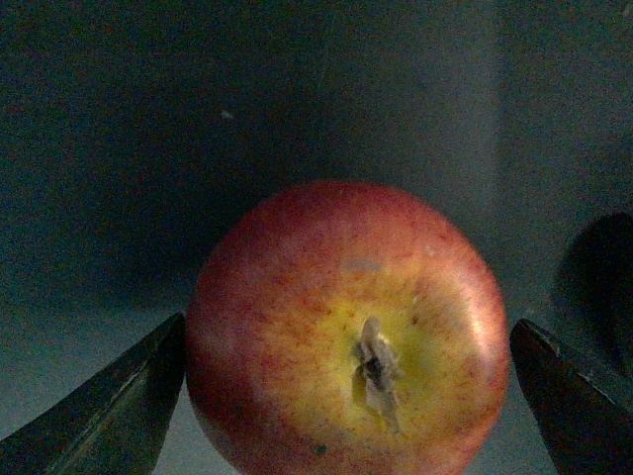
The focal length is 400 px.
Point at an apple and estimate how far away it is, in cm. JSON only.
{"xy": [346, 337], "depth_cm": 7.2}
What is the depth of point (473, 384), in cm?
7.6
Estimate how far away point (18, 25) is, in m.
0.128
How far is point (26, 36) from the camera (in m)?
0.129
